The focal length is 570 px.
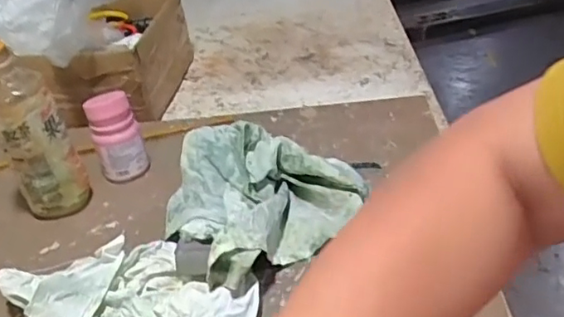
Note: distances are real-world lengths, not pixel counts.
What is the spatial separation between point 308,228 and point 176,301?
0.15m

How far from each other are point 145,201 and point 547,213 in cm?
50.9

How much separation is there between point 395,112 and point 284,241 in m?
0.28

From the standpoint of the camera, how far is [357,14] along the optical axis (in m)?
1.13

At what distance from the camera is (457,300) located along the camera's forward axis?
0.27 metres

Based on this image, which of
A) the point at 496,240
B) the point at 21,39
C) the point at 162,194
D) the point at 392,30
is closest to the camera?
the point at 496,240

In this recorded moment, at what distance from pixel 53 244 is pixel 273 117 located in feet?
1.09

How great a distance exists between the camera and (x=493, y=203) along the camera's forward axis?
271 millimetres

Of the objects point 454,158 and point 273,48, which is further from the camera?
point 273,48

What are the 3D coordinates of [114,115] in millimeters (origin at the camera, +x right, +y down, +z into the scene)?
(-200, -51, 686)

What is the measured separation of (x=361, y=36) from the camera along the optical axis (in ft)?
3.45

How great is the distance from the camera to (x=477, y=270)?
0.27 m

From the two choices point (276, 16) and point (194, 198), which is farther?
point (276, 16)

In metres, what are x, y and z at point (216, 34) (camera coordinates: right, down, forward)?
(-0.133, -0.253, 1.169)

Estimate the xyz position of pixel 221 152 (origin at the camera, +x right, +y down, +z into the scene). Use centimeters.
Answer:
(-6.8, -0.7, 65.1)

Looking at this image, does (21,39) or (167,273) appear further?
(21,39)

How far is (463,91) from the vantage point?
2.65 meters

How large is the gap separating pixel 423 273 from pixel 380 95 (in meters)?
0.59

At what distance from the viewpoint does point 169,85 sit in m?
0.98

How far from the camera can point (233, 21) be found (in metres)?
1.21

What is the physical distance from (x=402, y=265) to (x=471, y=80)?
8.692 feet

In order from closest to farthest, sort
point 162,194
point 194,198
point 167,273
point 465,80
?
1. point 167,273
2. point 194,198
3. point 162,194
4. point 465,80

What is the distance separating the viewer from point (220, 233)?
1.691 ft
